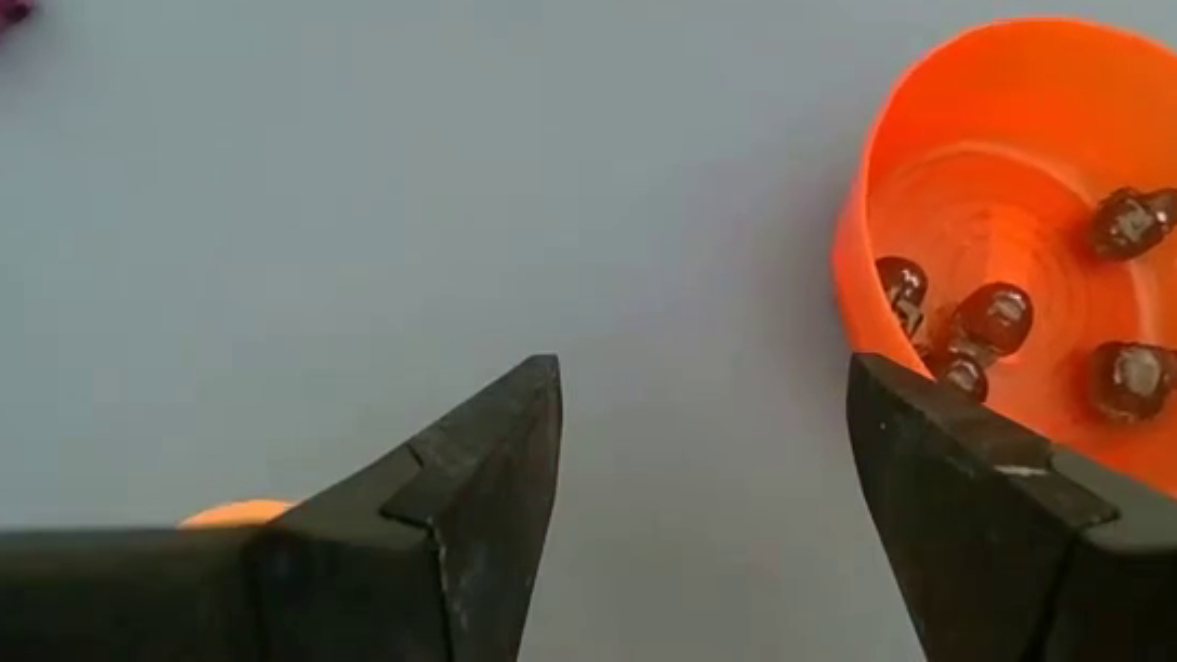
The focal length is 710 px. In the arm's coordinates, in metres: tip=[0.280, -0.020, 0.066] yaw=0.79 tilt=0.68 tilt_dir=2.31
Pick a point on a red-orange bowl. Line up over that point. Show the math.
Red-orange bowl: at (1080, 254)
Going straight down, the gripper lands at: (672, 434)
Error right in the picture ≈ 0.120 m
Error up in the picture ≈ 0.052 m
Picture right, in the arm's axes = (cos(yaw), sin(yaw)) = (cos(0.79), sin(0.79)) = (0.704, 0.710)
Picture up, in the arm's axes = (-sin(yaw), cos(yaw)) = (-0.710, 0.704)
Move = error right × picture right + error up × picture up = 0.120 × (0.704, 0.710) + 0.052 × (-0.710, 0.704) = (0.048, 0.122) m
Goal = tip + move = (0.280, -0.020) + (0.048, 0.122) = (0.328, 0.102) m
Distance to move = √(0.048² + 0.122²) = 0.131 m
Lined up to begin with (within 0.02 m)? 0.131 ≥ 0.02, so no
